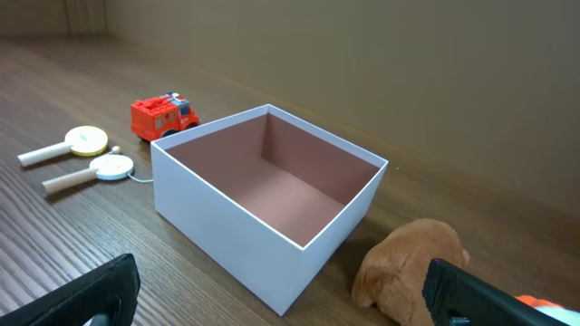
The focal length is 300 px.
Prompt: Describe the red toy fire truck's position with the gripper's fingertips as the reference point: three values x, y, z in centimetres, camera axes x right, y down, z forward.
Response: -17.3, -9.9, 31.9

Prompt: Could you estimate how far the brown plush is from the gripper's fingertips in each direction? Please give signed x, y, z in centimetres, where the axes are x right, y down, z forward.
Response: 10.9, 6.2, 15.9

